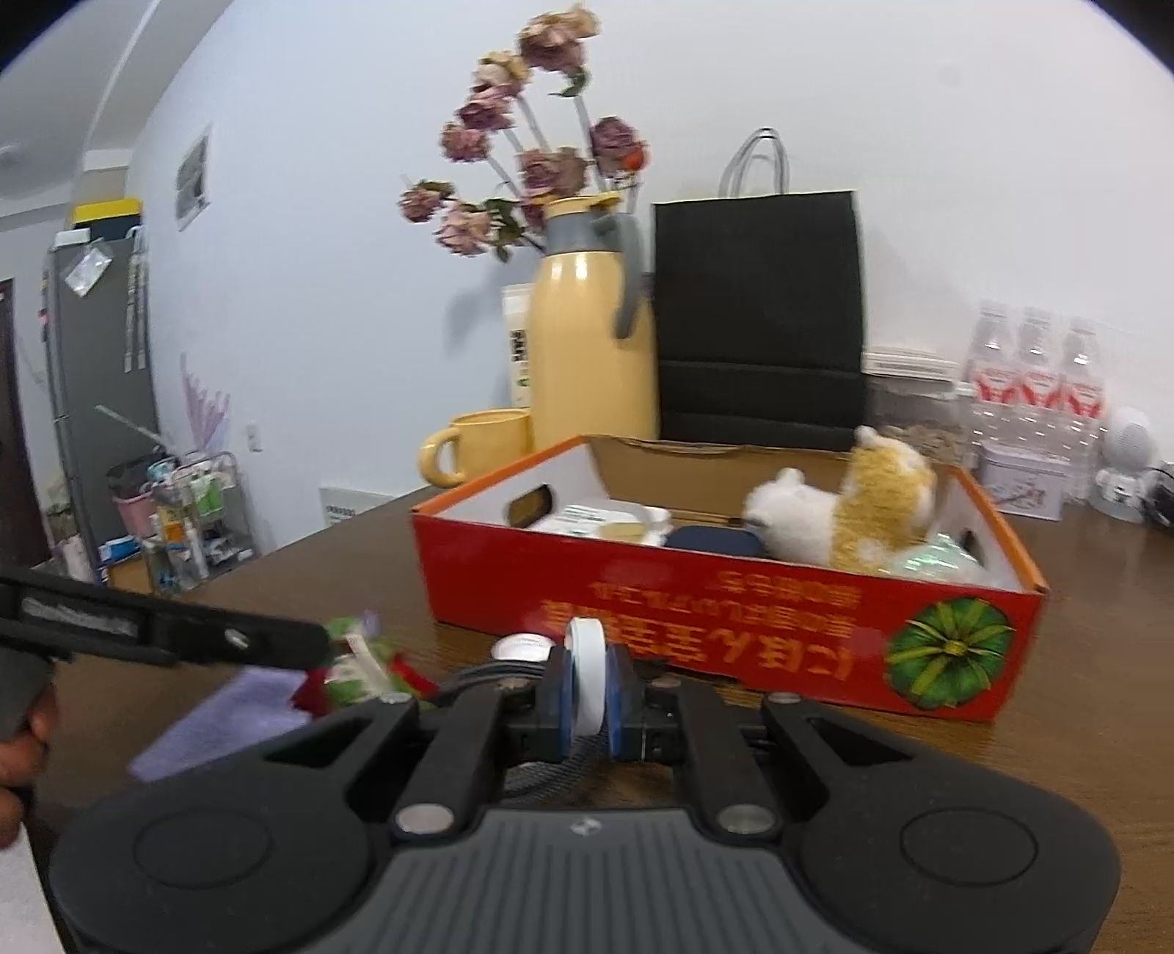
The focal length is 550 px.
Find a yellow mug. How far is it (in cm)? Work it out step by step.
Position in the image: (486, 442)
Endpoints: (418, 467), (531, 420)
Span in pixels = √((531 - 418)² + (467 - 420)²) = 122 px
Actual span ≈ 13.4 cm
Distance = focal length × actual span / span in pixels = 550 × 13.4 / 122 = 60.4 cm
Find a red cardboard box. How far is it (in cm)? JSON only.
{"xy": [890, 643], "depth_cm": 20.5}
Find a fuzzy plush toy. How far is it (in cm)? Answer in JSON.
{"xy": [882, 508], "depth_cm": 28.5}
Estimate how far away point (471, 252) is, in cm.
59.9
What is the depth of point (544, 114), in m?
0.685
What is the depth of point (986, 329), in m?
0.488
